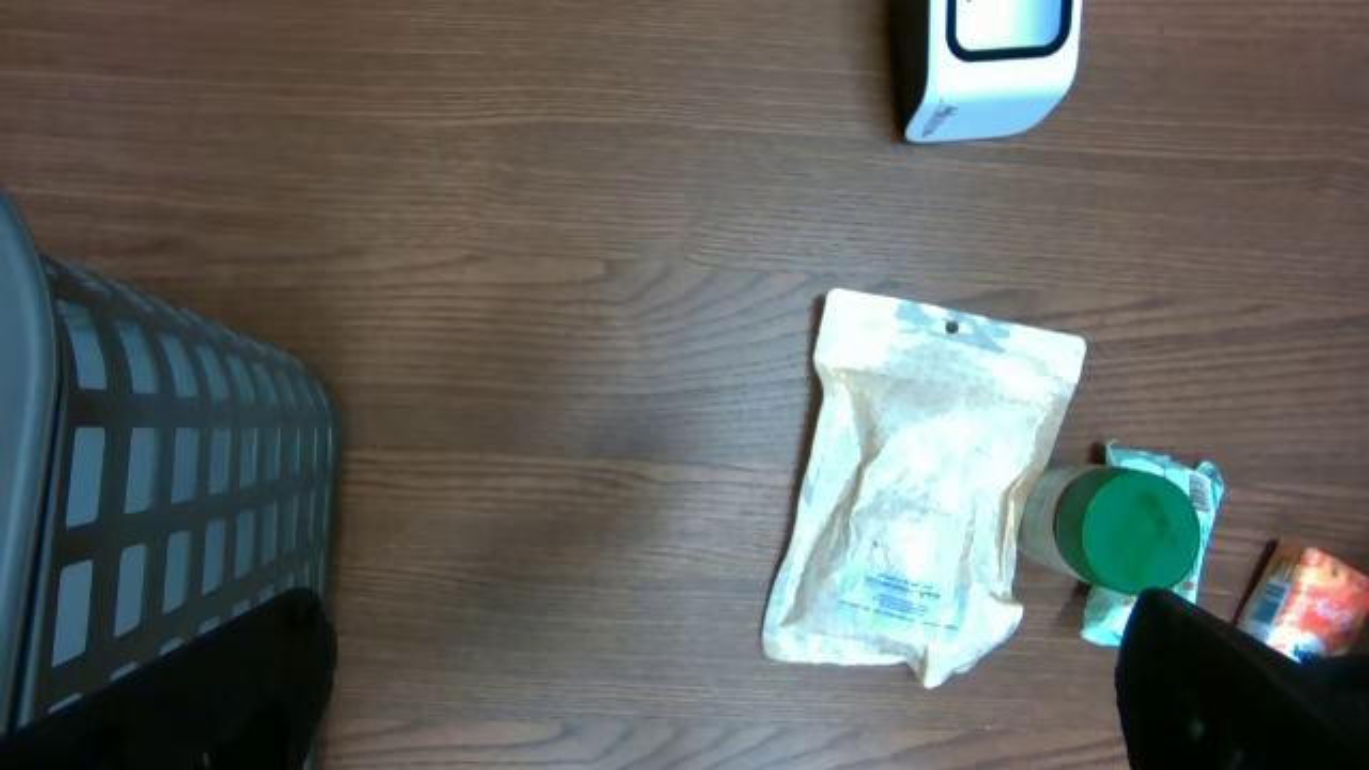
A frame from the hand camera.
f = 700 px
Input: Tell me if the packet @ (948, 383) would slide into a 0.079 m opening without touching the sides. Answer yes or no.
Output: No
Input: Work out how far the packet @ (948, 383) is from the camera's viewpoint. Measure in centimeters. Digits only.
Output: 42
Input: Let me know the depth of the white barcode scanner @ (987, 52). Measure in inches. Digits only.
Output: 15
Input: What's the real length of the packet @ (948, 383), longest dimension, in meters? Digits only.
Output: 0.22
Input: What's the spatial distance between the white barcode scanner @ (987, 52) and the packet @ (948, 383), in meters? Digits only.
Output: 0.19
